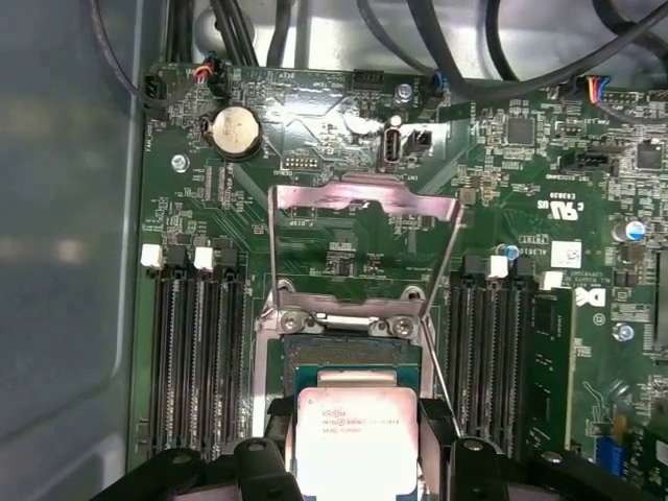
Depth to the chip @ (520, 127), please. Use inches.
~7.1 inches
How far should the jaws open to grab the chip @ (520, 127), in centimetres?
~1.2 centimetres
